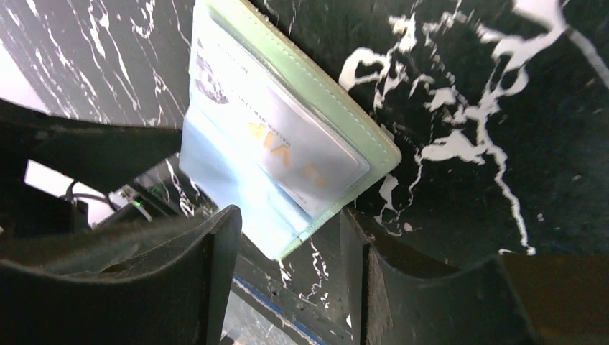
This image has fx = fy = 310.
Q1. How do point (364, 22) and the stiff credit card at pixel (276, 139) compare, which is closer to the camera?
Options: point (364, 22) | the stiff credit card at pixel (276, 139)
A1. point (364, 22)

Q2. How do point (8, 225) and point (564, 113) compare, which is closer to the camera?
Options: point (8, 225) | point (564, 113)
A2. point (564, 113)

Q3. How do point (313, 243) and point (378, 48) compare, which is closer to the camera?
Options: point (313, 243) | point (378, 48)
A3. point (378, 48)

Q4. How do point (577, 52) and point (554, 292) compare, which is closer to the camera?
Options: point (554, 292) | point (577, 52)
A4. point (554, 292)

Q5. Could you work out the distance between the stiff credit card at pixel (276, 139) and point (554, 292)?
Options: 11.7 centimetres | 7.3 centimetres
A5. 11.7 centimetres

